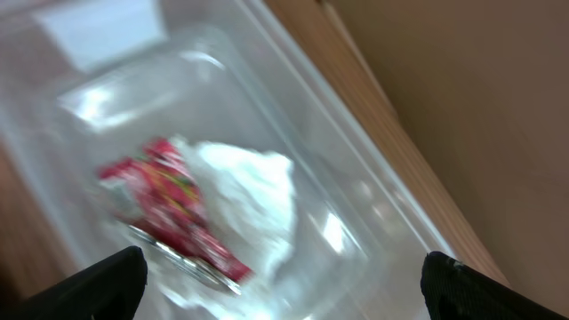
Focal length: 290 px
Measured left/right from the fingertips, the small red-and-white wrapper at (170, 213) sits 86 mm left.
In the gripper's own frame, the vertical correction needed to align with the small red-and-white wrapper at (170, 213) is 59 mm down.
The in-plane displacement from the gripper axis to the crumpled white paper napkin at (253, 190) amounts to 28 mm left and 64 mm down.
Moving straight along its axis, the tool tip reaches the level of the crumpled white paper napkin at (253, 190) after 147 mm.
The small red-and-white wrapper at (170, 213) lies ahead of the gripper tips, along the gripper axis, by 106 mm.
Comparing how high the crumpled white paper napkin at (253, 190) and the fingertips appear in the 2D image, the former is higher.
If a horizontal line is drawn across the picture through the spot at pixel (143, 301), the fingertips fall above it.
